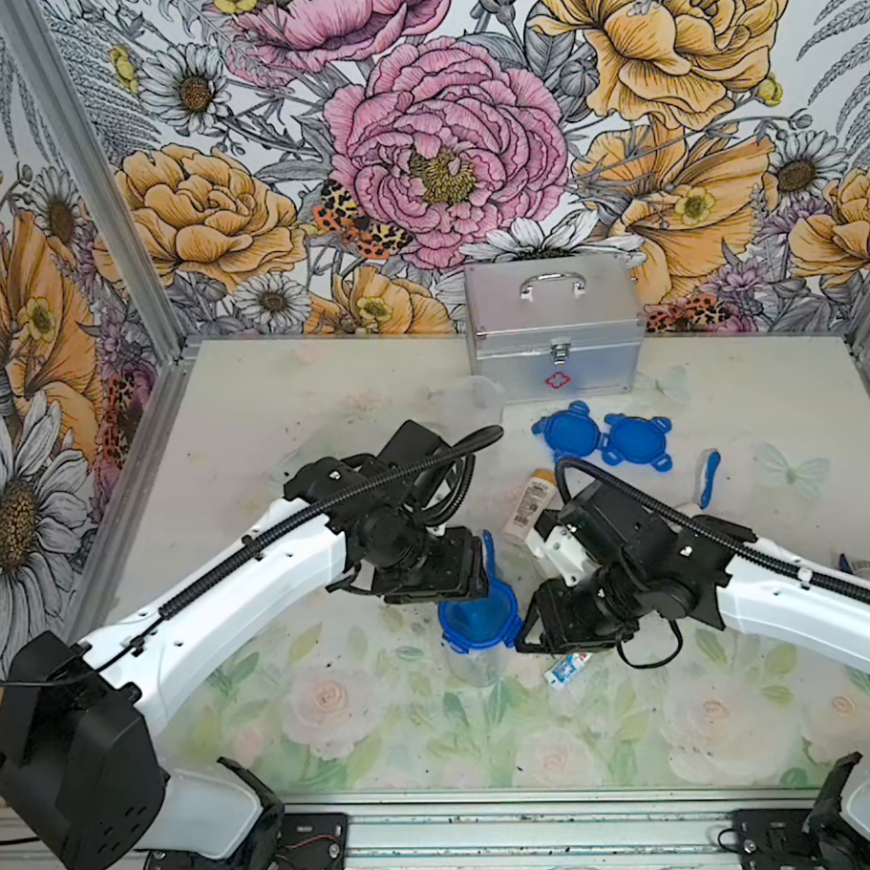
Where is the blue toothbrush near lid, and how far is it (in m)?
(712, 461), 1.074 m
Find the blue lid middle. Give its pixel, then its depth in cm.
(630, 438), 110.1 cm
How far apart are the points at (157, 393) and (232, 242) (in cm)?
30.3
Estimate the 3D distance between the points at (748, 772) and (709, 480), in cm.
38.2
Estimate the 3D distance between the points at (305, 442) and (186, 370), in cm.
28.2
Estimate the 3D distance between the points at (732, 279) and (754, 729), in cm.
68.6
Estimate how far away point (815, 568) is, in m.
0.537
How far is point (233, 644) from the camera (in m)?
0.490
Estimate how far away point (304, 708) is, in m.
0.851
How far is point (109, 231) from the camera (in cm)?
106.2
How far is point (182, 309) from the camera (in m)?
1.228
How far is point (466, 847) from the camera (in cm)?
76.8
